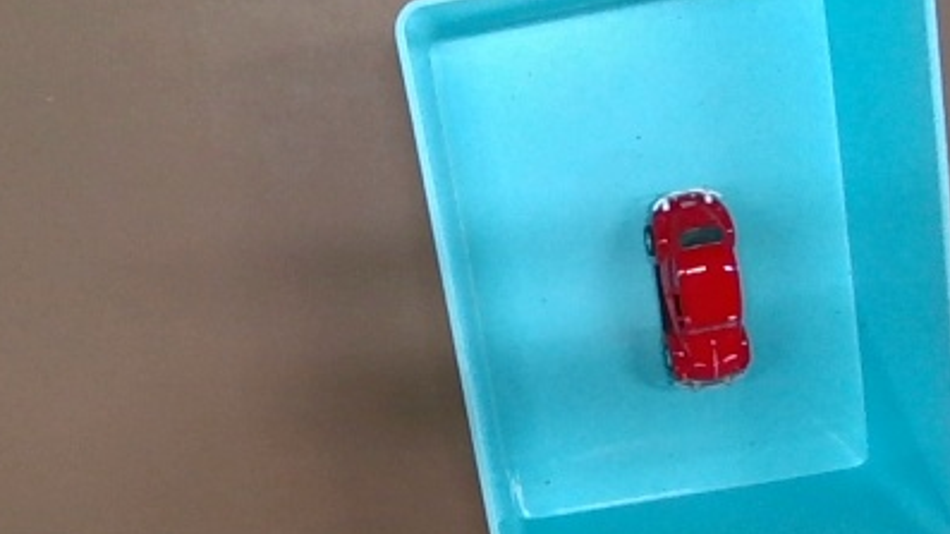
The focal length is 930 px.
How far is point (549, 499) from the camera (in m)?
0.57
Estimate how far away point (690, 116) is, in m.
0.52
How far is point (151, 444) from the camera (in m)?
0.57
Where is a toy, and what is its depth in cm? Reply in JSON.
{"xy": [699, 286], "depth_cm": 49.9}
